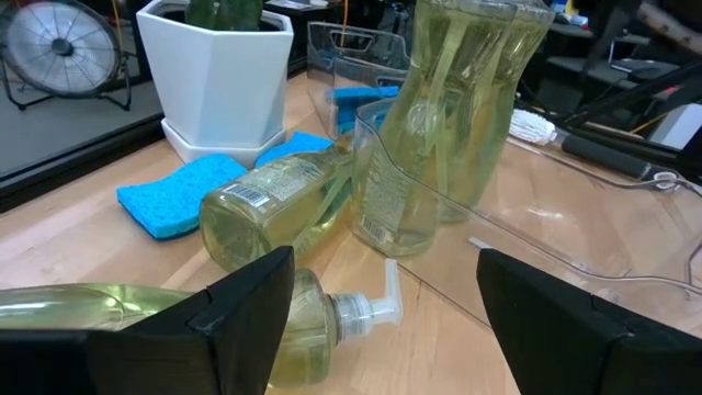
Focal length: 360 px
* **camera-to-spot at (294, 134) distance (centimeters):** 43.7
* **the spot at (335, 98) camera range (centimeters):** 52.0
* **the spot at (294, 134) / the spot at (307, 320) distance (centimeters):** 29.7
